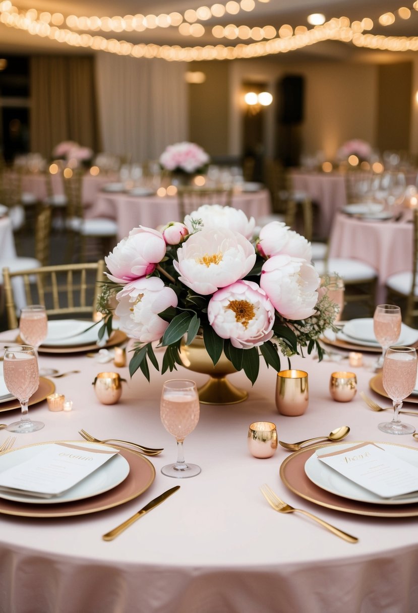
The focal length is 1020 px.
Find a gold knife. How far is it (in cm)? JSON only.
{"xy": [139, 513], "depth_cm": 178.8}
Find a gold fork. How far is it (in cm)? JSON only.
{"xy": [292, 509], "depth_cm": 180.5}
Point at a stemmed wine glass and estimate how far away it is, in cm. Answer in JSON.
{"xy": [179, 422], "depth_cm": 187.9}
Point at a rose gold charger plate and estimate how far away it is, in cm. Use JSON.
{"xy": [91, 347], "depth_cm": 271.7}
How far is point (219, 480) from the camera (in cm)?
192.6
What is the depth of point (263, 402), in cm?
233.1
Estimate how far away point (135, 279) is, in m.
2.148
